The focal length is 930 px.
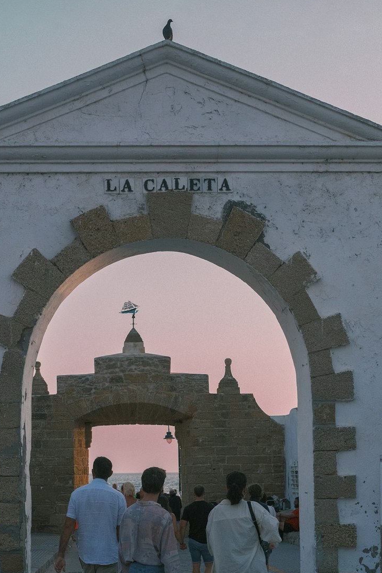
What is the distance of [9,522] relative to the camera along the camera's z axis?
7.65m

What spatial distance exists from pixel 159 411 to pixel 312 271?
1150cm

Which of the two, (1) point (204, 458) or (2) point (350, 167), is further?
(1) point (204, 458)

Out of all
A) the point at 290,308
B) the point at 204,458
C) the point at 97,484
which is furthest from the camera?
the point at 204,458

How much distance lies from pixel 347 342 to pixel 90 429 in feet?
44.4

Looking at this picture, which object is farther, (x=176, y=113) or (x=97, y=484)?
(x=176, y=113)

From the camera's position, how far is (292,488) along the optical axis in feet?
62.0

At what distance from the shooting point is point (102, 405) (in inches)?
732

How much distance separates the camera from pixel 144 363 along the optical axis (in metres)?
18.7

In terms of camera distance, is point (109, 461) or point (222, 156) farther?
point (222, 156)

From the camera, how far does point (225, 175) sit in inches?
329

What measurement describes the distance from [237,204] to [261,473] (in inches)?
463

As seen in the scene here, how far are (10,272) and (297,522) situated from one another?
10660mm

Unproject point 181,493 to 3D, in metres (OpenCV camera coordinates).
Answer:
(-0.21, 4.48, 20.02)

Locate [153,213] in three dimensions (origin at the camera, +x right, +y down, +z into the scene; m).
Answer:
(-0.33, -0.65, 8.26)

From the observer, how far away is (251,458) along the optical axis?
1908 centimetres

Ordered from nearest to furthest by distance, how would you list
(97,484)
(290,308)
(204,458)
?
(97,484) < (290,308) < (204,458)

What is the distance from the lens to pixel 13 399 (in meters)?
7.84

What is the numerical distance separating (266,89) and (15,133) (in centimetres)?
229

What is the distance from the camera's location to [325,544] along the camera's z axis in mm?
7769

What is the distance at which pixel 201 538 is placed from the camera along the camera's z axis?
34.2 ft

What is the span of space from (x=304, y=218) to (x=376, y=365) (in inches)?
56.8

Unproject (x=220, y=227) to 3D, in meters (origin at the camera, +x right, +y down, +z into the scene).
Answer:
(0.26, -0.52, 8.27)
